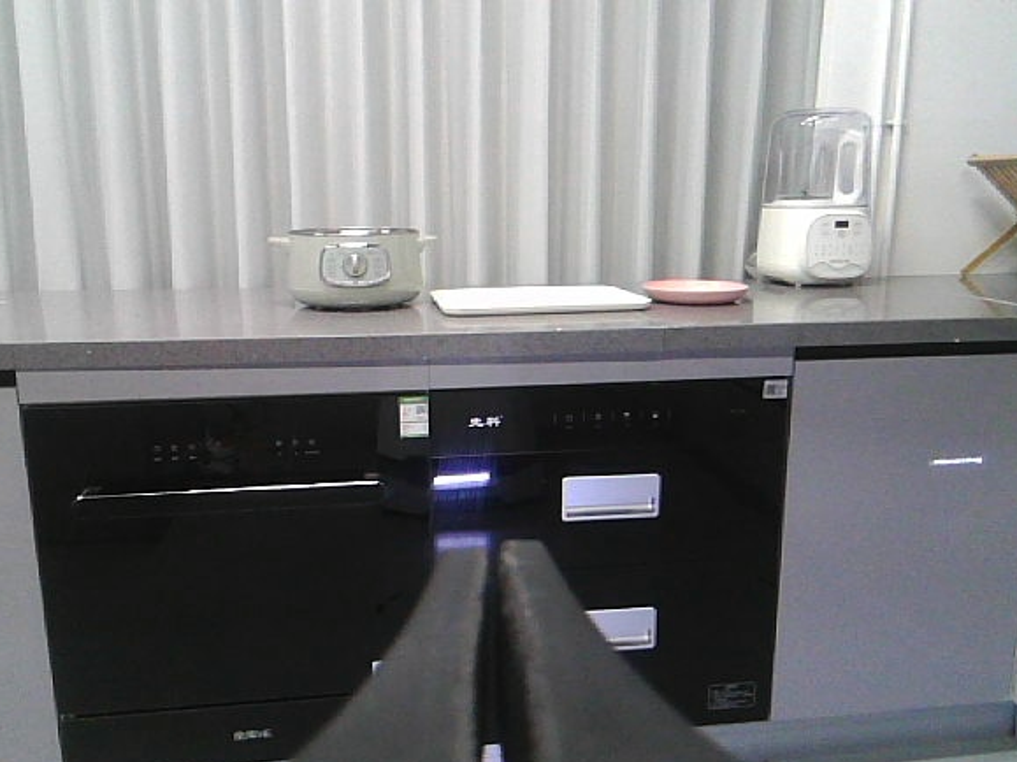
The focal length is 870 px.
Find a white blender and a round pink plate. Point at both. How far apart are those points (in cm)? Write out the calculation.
White blender: pixel (815, 227), depth ≈ 177.6 cm
Round pink plate: pixel (675, 290), depth ≈ 159.5 cm
Offset in the image plane ≈ 35.6 cm
Depth offset = 177.6 − 159.5 = 18.1 cm
Total distance = √(offset in the image plane² + depth offset²) = √(35.6² + 18.1²) = 39.9 cm
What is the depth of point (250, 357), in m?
1.280
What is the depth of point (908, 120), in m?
1.960
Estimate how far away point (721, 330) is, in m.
1.359
